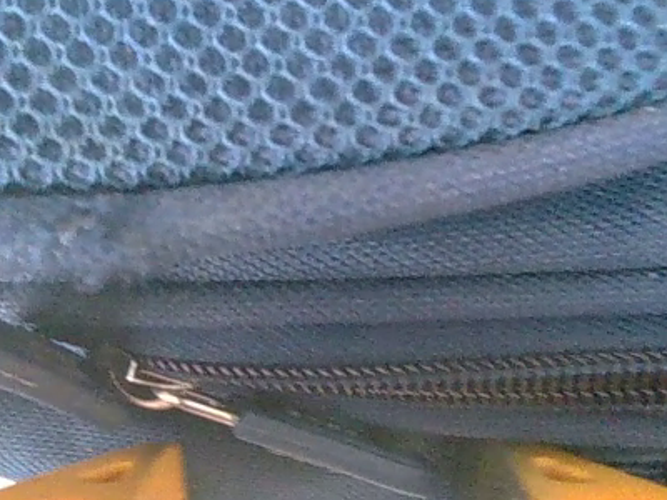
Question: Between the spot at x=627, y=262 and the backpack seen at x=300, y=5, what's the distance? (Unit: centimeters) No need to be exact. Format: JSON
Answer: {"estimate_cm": 5}

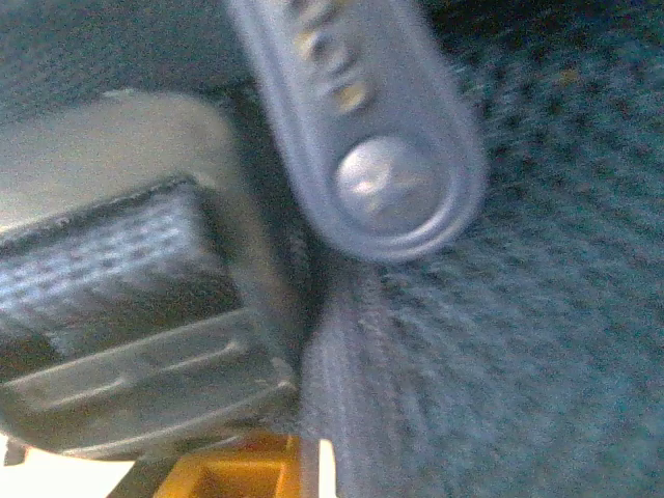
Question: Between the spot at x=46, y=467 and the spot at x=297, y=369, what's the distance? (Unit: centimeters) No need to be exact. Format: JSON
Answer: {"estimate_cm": 16}

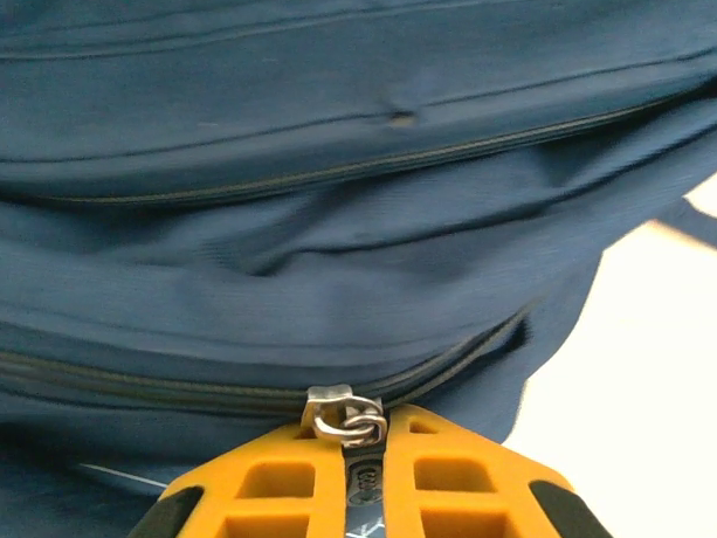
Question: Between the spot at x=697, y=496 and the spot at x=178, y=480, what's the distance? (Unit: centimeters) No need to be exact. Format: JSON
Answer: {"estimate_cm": 26}

